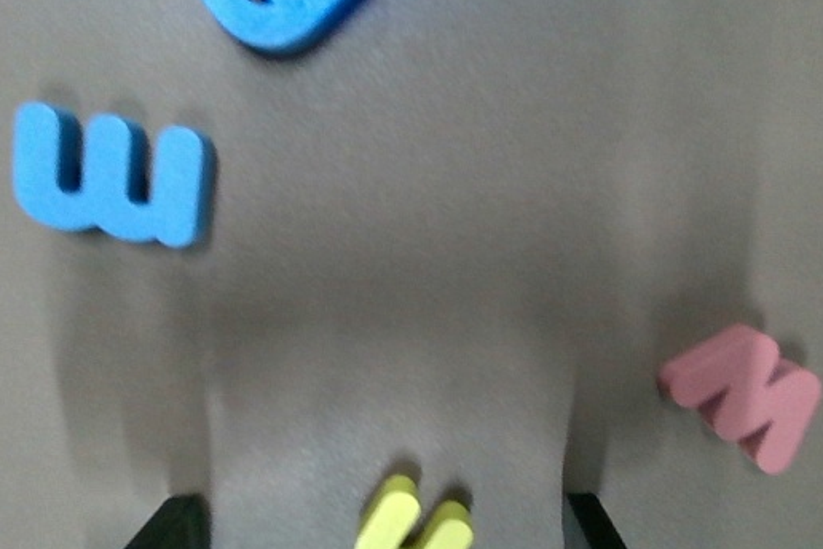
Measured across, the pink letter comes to 1.3 inches.
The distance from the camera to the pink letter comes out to 5.5 inches.
